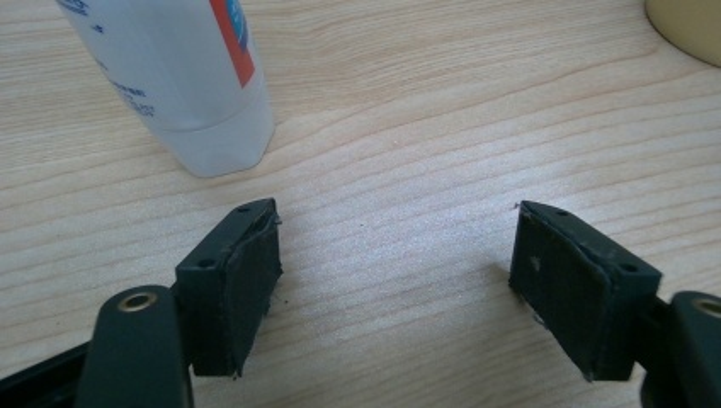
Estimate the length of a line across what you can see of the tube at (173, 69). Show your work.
Physical span ≈ 3.5 cm
Edges: (127, 101), (245, 21)
Span in pixels = √((245 - 127)² + (101 - 21)²) = 143 px
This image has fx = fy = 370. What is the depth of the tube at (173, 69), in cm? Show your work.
Depth = focal length · physical span / span in pixels = 370 · 3.5 / 143 = 9.1 cm
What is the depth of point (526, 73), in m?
0.146
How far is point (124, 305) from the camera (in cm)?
6.2
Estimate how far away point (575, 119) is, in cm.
13.5
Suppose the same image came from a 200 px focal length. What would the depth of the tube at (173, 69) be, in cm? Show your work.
Depth = focal length · physical span / span in pixels = 200 · 3.5 / 143 = 4.9 cm
